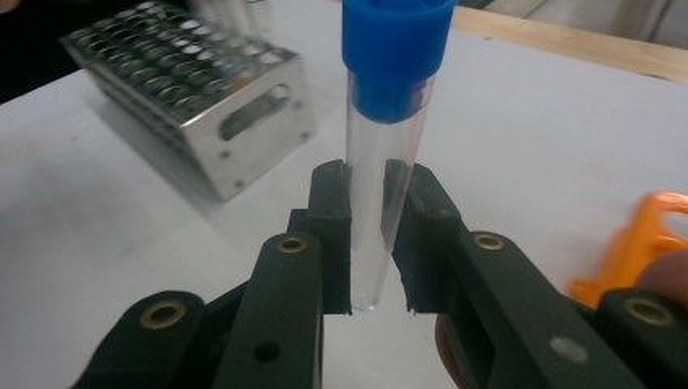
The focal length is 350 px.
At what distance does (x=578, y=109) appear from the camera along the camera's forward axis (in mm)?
288

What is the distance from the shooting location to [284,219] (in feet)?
0.827

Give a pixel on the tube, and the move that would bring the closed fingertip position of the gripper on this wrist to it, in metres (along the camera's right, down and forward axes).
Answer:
(378, 162), offset (-0.003, -0.014, -0.052)

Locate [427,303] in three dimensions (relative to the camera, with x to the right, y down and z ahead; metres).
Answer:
(0.020, 0.026, 0.085)

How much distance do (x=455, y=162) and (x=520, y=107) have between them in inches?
3.48

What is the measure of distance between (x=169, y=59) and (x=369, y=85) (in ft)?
0.936

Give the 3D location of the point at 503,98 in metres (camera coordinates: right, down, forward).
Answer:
(0.142, -0.086, 0.310)

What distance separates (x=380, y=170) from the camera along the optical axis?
0.204 ft

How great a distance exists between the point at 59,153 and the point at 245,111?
22.2 cm

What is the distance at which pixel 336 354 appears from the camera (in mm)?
188

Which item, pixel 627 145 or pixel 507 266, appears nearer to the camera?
pixel 507 266

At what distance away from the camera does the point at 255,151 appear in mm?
268

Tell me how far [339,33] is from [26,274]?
381 millimetres

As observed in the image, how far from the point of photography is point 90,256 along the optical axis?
0.823 feet

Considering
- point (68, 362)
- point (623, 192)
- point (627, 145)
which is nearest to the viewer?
point (68, 362)

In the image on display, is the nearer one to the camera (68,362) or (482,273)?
(482,273)

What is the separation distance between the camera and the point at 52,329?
0.714ft

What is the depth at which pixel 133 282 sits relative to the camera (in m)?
0.232
